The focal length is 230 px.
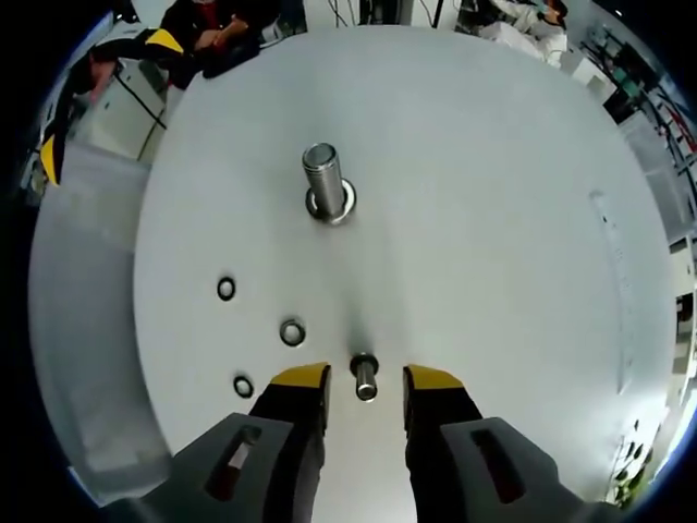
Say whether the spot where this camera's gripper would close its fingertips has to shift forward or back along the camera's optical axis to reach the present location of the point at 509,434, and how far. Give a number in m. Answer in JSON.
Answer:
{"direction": "back", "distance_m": 0.081}

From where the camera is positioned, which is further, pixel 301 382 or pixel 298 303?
pixel 298 303

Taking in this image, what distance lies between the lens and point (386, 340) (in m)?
0.149

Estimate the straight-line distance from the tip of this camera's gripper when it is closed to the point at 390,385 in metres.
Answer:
0.031

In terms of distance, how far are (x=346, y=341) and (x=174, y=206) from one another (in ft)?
0.706

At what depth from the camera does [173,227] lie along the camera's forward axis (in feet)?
0.568

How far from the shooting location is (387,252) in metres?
0.161

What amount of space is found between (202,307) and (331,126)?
0.645 feet

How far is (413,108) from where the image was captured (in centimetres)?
19.3

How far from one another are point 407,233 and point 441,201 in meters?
0.041

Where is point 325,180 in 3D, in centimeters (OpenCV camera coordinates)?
(-1.7, -4.6, 11.5)

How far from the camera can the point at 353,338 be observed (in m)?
0.150

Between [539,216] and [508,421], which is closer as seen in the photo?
[508,421]

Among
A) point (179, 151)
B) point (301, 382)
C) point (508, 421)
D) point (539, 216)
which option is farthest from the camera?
point (179, 151)

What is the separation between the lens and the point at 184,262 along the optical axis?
0.165 m

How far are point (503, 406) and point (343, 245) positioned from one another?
0.602ft

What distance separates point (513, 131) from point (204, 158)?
0.350 m

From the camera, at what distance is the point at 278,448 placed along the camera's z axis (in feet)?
0.158

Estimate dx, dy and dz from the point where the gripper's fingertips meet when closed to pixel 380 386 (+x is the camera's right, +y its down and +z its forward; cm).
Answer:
(1.2, 1.9, 1.7)

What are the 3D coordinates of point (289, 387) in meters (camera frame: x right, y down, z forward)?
(-0.027, 0.047, 0.080)

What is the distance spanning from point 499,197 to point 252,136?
0.244m

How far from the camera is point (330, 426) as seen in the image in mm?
136

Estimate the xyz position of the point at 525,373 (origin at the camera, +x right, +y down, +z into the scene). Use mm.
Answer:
(139, 87, 139)

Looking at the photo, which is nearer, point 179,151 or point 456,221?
point 456,221

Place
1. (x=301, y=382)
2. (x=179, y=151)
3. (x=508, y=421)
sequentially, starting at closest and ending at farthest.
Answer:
(x=301, y=382)
(x=508, y=421)
(x=179, y=151)

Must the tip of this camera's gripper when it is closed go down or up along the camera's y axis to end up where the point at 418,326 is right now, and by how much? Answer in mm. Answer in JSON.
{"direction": "up", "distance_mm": 22}

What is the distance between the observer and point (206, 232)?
0.170 m
